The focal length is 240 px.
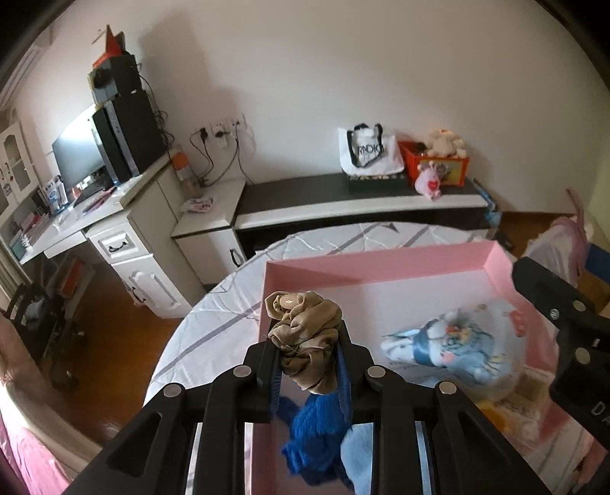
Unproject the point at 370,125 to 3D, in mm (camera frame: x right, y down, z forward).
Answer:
(314, -670, 962)

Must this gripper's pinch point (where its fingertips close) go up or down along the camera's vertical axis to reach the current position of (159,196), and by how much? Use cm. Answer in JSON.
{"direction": "up", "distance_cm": 33.1}

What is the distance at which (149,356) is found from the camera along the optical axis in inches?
41.23

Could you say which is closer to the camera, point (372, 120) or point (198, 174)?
point (372, 120)

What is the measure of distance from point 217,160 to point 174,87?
0.461m

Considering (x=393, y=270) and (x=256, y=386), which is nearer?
(x=256, y=386)

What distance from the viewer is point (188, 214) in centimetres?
101.9

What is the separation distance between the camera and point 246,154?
3.427ft

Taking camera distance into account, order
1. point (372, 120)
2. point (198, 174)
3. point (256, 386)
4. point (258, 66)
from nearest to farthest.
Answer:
point (256, 386) < point (258, 66) < point (372, 120) < point (198, 174)

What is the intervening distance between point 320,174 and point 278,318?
3.784 ft

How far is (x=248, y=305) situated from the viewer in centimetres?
30.3

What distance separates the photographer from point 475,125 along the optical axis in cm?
89.4

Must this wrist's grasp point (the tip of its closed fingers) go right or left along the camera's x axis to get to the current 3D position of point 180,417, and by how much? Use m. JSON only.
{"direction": "left", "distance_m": 0.038}

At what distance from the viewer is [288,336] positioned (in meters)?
0.101

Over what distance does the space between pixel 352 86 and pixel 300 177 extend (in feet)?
1.782

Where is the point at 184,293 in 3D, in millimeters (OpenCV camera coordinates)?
(-562, 131, 1003)

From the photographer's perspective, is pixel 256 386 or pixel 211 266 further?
pixel 211 266

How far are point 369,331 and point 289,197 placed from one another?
2.957 feet

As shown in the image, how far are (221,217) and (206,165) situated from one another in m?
0.344

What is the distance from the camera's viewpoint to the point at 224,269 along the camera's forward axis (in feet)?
3.483

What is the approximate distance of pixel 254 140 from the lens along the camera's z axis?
0.996m

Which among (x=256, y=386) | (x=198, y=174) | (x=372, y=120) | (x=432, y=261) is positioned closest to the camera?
(x=256, y=386)

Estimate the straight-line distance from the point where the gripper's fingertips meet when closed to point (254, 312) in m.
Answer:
0.171

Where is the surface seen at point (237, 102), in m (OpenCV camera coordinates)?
(-0.303, -0.731, 0.849)

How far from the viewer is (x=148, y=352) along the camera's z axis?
1.063 meters

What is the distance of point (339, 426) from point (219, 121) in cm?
117.5

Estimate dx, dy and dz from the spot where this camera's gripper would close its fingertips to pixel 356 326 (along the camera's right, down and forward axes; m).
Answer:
(0.062, 0.039, 0.145)
